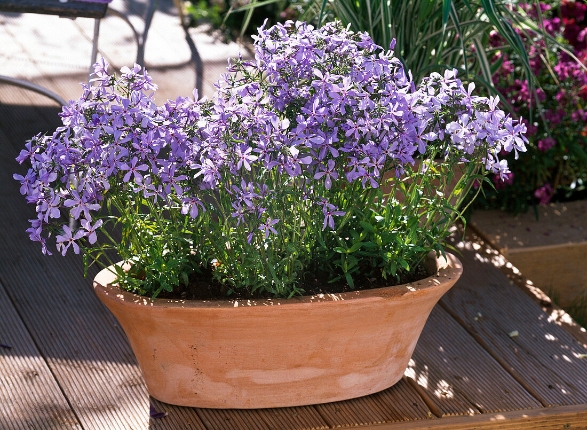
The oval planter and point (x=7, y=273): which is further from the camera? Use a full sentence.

Of the oval planter and point (x=7, y=273), the one sitting further away is point (x=7, y=273).

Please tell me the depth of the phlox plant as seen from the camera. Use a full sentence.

Relative to the camera, the phlox plant sits at a depth of 39.6in.

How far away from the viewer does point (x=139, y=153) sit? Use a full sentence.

The z-distance from the camera to point (x=139, y=153) is 40.4in.

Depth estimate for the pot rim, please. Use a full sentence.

From the viewpoint of this photo, the pot rim is 44.5in away.

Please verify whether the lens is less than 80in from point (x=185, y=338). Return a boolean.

True

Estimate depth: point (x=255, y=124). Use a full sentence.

The distance from the camera to point (x=255, y=124) is 40.0in.

